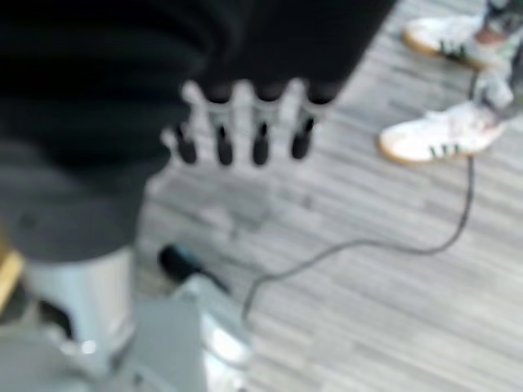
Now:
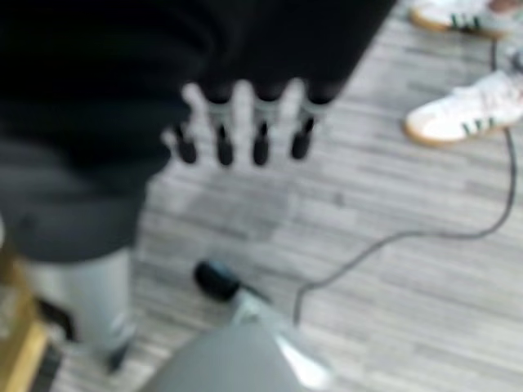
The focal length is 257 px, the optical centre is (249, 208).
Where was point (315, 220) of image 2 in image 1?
[283, 219]
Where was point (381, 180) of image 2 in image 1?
[349, 189]
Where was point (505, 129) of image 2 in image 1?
[469, 156]
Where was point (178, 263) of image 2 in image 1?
[146, 244]
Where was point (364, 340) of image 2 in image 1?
[309, 334]
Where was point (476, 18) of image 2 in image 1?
[462, 46]
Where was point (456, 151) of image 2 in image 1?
[421, 171]
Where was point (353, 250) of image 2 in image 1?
[313, 251]
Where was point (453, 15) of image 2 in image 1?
[441, 40]
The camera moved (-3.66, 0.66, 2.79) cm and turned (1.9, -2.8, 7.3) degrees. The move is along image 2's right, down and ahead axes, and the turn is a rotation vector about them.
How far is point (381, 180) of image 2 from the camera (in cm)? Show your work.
In image 1: (349, 189)
Lens distortion: small
Without the rotation = (349, 189) rotated by (-1.9, 2.8, -7.3) degrees = (361, 184)
Disparity in x = 361 − 381 = -20 px
Pixels from centre = 361 − 249 = 112 px
Depth = (focal length × move right − pixels from centre × move ahead) / disparity = (257 × (-3.66) − 112 × 2.79) / (-20) = (-940.62 − 312.48) / (-20) = -1253.1 / (-20) = 62.7 cm
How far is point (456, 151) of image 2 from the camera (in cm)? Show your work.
In image 1: (421, 171)
Lens distortion: small
Without the rotation = (421, 171) rotated by (-1.9, 2.8, -7.3) degrees = (433, 156)
Disparity in x = 433 − 456 = -23 px
Pixels from centre = 433 − 249 = 184 px
Depth = (focal length × move right − pixels from centre × move ahead) / disparity = (257 × (-3.66) − 184 × 2.79) / (-23) = (-940.62 − 513.36) / (-23) = -1453.98 / (-23) = 63.2 cm
